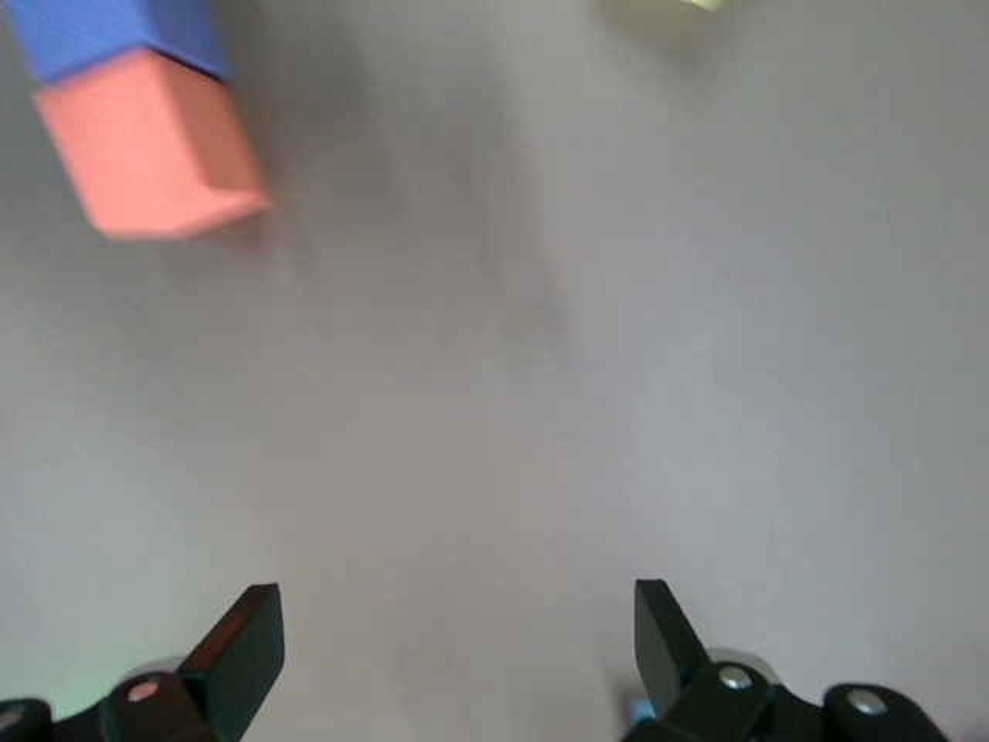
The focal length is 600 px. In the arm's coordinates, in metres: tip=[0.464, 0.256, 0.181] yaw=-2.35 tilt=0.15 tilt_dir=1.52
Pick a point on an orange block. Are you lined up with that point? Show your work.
Orange block: pixel (146, 132)
Where the gripper would land: (511, 410)
Gap right in the picture ≈ -0.149 m
Gap up in the picture ≈ 0.142 m
Picture right, in the arm's axes = (cos(yaw), sin(yaw)) = (cos(-2.35), sin(-2.35)) = (-0.703, -0.711)
Picture up, in the arm's axes = (-sin(yaw), cos(yaw)) = (0.711, -0.703)
Move = gap right × picture right + gap up × picture up = -0.149 × (-0.703, -0.711) + 0.142 × (0.711, -0.703) = (0.206, 0.006) m
Goal = tip + move = (0.464, 0.256) + (0.206, 0.006) = (0.670, 0.262) m
Length of the move = √(0.206² + 0.006²) = 0.206 m
Lined up (within 0.02 m)? 0.206 ≥ 0.02, so no
